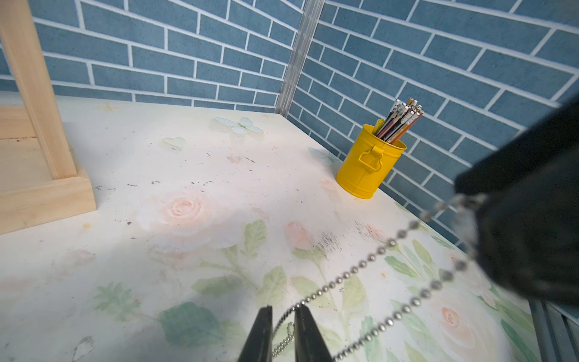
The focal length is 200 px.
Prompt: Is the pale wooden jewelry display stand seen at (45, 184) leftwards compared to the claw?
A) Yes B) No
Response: A

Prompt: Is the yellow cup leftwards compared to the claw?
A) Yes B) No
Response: B

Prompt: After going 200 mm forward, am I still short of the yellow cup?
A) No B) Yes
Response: B

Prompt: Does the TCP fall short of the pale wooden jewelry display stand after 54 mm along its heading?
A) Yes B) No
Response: A

